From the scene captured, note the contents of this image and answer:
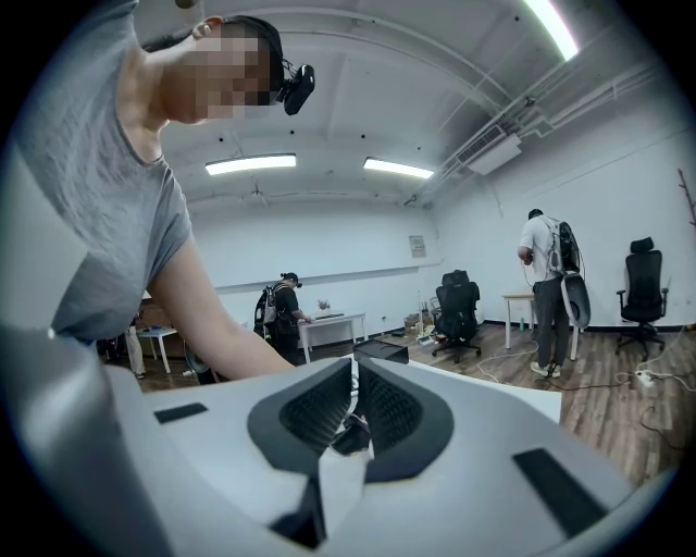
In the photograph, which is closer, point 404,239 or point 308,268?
point 308,268

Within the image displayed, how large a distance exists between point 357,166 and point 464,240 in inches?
104.34

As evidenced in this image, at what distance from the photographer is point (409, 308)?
3.589 metres

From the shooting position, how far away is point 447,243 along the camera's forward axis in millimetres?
3571

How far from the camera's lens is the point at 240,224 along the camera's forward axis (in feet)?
9.087

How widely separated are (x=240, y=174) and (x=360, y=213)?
7.903 feet

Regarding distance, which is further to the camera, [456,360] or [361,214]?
[361,214]

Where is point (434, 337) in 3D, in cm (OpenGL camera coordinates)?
(146.3, -107.3, -261.4)

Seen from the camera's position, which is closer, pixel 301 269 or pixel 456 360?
pixel 456 360

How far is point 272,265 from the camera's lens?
2890 mm

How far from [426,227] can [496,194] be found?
1.803 metres

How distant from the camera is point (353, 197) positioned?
3.222m

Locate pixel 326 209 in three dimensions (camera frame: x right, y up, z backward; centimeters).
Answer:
(-49.8, 138.0, -320.3)

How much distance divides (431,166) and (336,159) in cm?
181.7

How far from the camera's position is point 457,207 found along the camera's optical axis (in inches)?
121.22

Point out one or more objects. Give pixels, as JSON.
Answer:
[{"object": "office chair", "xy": [641, 288]}, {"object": "standing person", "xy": [548, 284]}]

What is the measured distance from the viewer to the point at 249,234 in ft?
9.203

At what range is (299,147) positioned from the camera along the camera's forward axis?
6.391 ft
